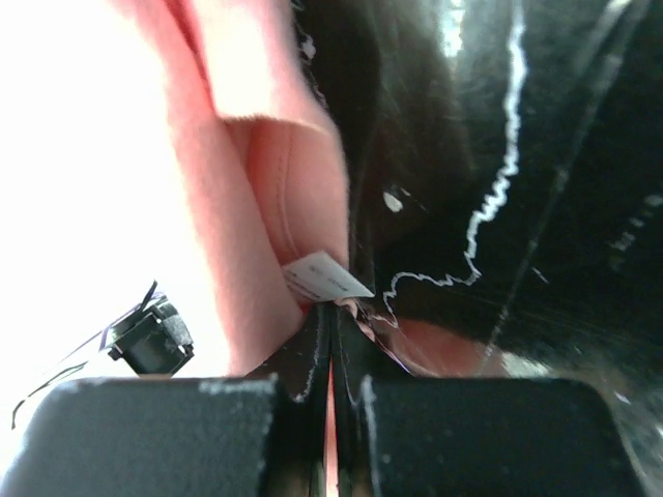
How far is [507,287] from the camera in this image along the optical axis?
2.77 inches

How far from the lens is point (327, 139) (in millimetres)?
84

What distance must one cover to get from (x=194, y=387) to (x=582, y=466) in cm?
3.1

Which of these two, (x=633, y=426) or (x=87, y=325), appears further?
(x=87, y=325)

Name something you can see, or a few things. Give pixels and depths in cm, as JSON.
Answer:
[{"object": "white neck label", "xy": [322, 278], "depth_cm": 12.3}]

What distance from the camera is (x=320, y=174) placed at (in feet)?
0.305

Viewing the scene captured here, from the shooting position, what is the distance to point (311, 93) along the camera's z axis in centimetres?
7.5

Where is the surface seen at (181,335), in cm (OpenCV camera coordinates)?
(-18.8, 10.2, 49.5)

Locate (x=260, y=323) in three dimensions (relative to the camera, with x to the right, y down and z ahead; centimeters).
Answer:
(-1.9, 1.8, 10.2)

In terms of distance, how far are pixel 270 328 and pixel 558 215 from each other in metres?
0.074

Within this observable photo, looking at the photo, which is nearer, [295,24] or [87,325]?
[295,24]

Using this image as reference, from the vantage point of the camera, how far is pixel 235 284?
0.094m

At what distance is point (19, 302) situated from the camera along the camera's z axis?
68.4 cm

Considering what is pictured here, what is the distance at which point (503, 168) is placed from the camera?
55 mm

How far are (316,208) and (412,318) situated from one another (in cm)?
3.9

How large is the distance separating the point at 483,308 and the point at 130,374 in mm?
453

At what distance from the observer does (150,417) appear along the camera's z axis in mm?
32

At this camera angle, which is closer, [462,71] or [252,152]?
[462,71]
